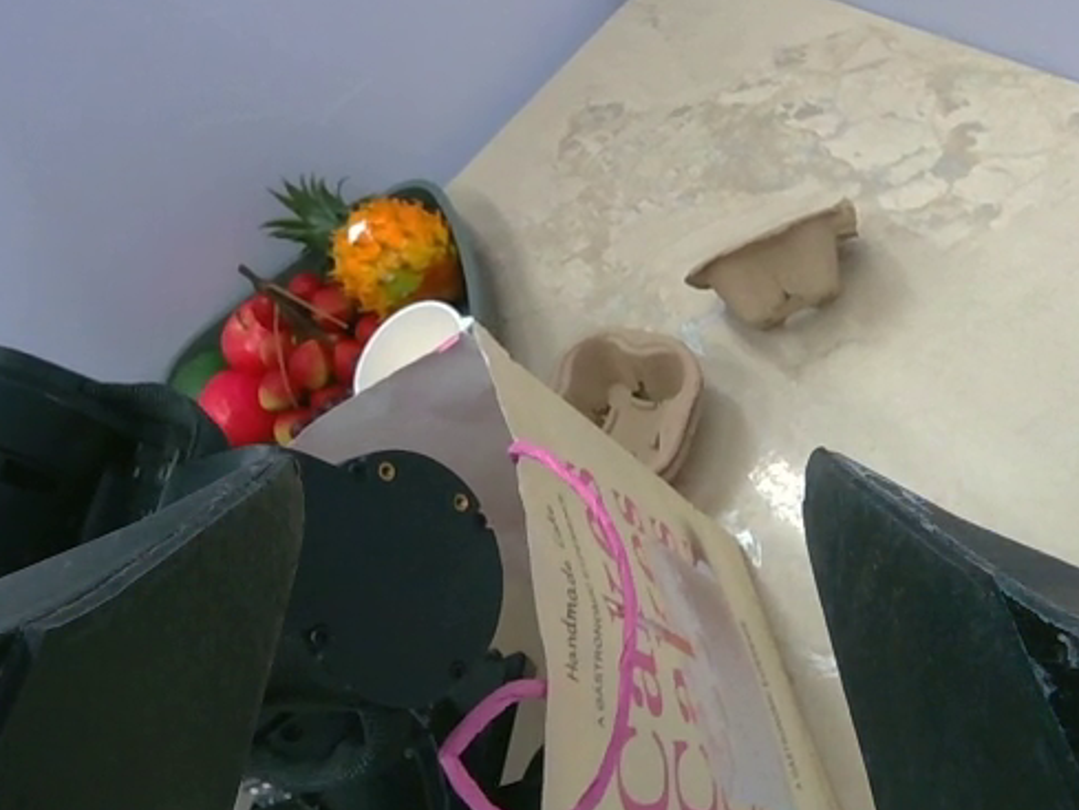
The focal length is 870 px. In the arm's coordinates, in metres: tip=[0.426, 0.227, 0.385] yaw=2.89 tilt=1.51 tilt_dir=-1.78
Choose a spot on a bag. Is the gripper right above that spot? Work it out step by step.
Bag: pixel (704, 782)
Where the gripper would land: (942, 793)
Error right in the picture ≈ -0.049 m
Error up in the picture ≈ -0.018 m
Picture right, in the arm's axes = (cos(yaw), sin(yaw)) = (cos(2.89), sin(2.89)) = (-0.969, 0.249)
Picture up, in the arm's axes = (-sin(yaw), cos(yaw)) = (-0.249, -0.969)
Move = error right × picture right + error up × picture up = -0.049 × (-0.969, 0.249) + (-0.018) × (-0.249, -0.969) = (0.052, 0.005) m
Goal = tip + move = (0.426, 0.227) + (0.052, 0.005) = (0.478, 0.232) m
Length of the move = √(0.052² + 0.005²) = 0.052 m
Lined up (within 0.02 m)? 0.052 ≥ 0.02, so no
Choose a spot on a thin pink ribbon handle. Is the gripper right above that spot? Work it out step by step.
Thin pink ribbon handle: pixel (513, 694)
Where the gripper would land: (942, 793)
Error right in the picture ≈ -0.087 m
Error up in the picture ≈ 0.002 m
Picture right, in the arm's axes = (cos(yaw), sin(yaw)) = (cos(2.89), sin(2.89)) = (-0.969, 0.249)
Picture up, in the arm's axes = (-sin(yaw), cos(yaw)) = (-0.249, -0.969)
Move = error right × picture right + error up × picture up = -0.087 × (-0.969, 0.249) + 0.002 × (-0.249, -0.969) = (0.084, -0.024) m
Goal = tip + move = (0.426, 0.227) + (0.084, -0.024) = (0.510, 0.203) m
Length of the move = √(0.084² + (-0.024)²) = 0.087 m
Lined up (within 0.02 m)? 0.087 ≥ 0.02, so no
